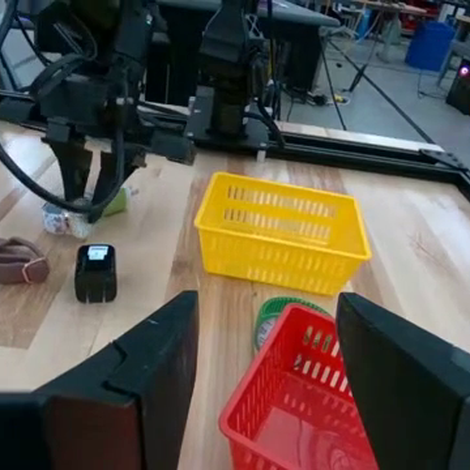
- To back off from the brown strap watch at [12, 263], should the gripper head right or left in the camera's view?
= right
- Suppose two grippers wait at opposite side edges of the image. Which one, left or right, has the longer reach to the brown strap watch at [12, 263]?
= right
